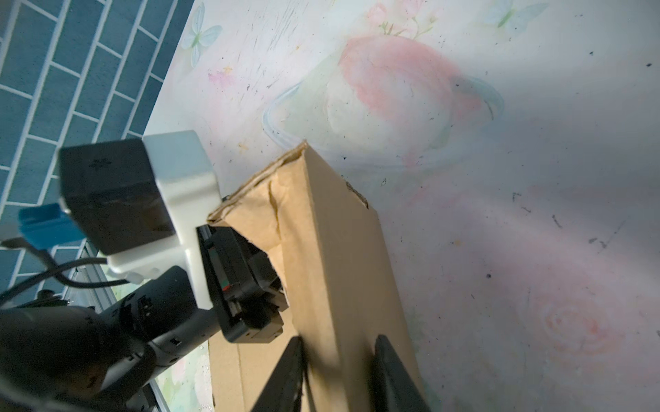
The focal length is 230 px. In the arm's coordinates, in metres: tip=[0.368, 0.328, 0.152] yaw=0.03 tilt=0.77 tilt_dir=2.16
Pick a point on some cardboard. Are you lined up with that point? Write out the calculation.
Cardboard: at (296, 210)
Where the gripper would land, going straight down: (333, 348)
Gap right in the image ≈ -0.006 m
Gap up in the image ≈ 0.051 m
Image right, in the arm's axes = (cos(yaw), sin(yaw)) = (cos(0.03), sin(0.03)) = (1.000, 0.030)
Image up, in the arm's axes = (-sin(yaw), cos(yaw)) = (-0.030, 1.000)
Move = gap right * image right + gap up * image up = -0.006 * (1.000, 0.030) + 0.051 * (-0.030, 1.000) = (-0.008, 0.051) m
Goal = tip + move = (0.368, 0.328) + (-0.008, 0.051) = (0.360, 0.379) m
Distance to move = sqrt((-0.008)^2 + 0.051^2) = 0.052 m
Lined up (within 0.02 m)? 0.052 >= 0.02, so no
